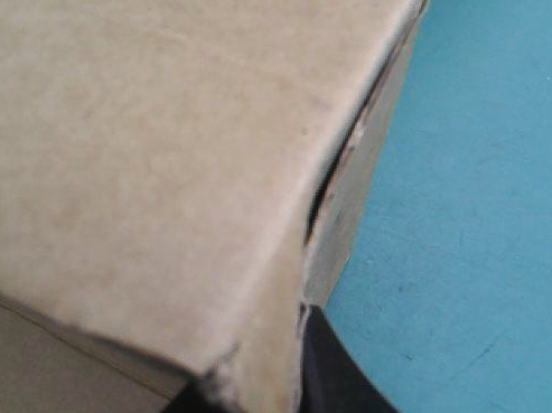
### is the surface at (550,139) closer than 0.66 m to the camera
yep

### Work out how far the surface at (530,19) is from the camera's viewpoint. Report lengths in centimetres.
~31.3 cm

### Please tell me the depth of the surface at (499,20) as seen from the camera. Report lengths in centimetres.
~31.4 cm

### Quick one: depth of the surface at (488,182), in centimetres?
~28.6 cm

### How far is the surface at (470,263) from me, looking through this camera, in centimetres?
~27.5 cm

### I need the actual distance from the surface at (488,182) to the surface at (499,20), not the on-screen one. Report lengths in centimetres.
~9.8 cm

